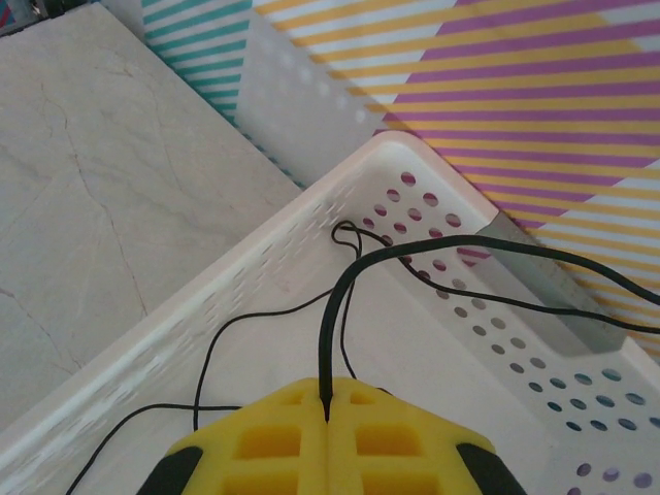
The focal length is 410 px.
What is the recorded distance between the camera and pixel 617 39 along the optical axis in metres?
0.121

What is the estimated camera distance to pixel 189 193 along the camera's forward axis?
23.8 centimetres

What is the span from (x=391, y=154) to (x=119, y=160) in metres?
0.157

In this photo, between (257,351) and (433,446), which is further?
(257,351)

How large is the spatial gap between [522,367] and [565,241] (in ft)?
0.272

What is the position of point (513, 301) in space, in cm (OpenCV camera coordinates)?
(9.5, 2.7, 20.3)

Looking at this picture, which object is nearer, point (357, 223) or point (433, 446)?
point (433, 446)

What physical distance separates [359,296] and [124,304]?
12.6 cm

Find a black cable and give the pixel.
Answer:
(328, 340)

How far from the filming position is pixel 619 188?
149mm

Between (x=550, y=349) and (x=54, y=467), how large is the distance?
0.228 metres

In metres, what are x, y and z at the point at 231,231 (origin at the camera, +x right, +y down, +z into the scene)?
(-0.054, -0.010, 0.236)

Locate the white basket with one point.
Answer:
(258, 267)

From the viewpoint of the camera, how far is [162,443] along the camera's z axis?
0.183 metres

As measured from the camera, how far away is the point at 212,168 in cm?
24.8

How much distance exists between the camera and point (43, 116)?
0.758ft

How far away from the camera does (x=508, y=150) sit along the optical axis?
167 millimetres

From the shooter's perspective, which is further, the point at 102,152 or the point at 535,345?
the point at 102,152

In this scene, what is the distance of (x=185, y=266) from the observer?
0.726ft
